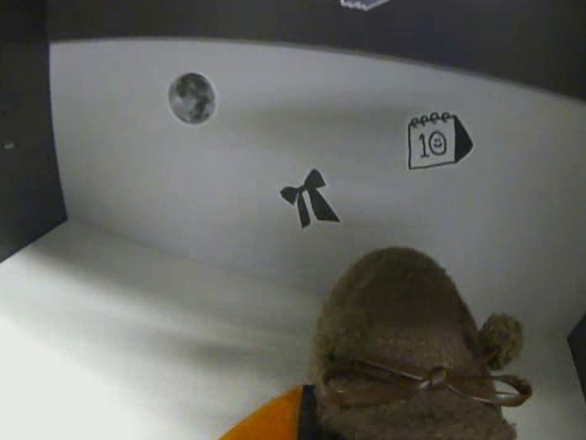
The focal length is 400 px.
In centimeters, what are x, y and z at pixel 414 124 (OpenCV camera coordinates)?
(7.6, -6.8, 23.1)

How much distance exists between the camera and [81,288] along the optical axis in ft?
0.950

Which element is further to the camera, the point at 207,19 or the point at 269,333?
the point at 269,333

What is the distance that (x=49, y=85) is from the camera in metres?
0.297

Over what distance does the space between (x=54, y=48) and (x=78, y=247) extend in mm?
216

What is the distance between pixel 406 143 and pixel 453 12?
0.101 meters

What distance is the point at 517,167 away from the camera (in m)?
0.222

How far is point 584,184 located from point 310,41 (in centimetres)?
21.4

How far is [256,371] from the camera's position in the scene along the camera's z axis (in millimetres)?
240

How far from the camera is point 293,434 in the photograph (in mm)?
102

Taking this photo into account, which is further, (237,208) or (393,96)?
(237,208)

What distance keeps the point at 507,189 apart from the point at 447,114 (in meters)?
0.070

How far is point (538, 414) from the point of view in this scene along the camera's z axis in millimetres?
197

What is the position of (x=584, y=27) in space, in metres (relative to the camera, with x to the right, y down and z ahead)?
(0.179, -0.135, 0.163)

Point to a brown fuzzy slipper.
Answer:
(417, 358)

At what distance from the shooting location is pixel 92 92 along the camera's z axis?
289mm

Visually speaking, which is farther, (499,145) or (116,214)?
(116,214)

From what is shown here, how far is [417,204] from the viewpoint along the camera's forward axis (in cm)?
25.6
